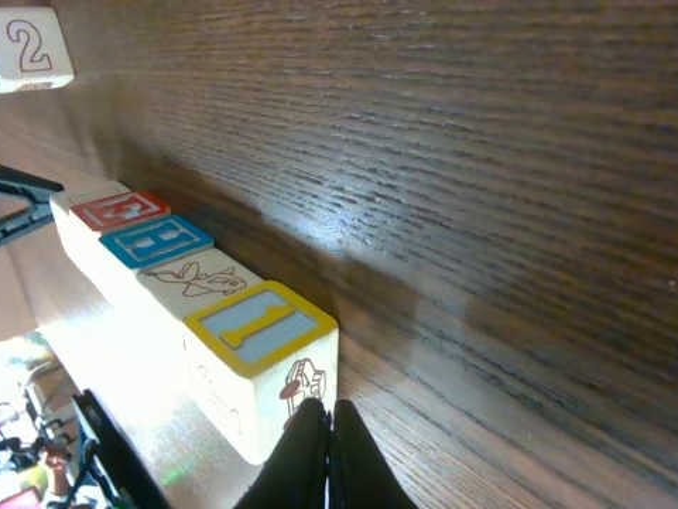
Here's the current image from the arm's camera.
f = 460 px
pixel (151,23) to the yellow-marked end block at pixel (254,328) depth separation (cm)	2.6
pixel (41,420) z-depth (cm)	193.5
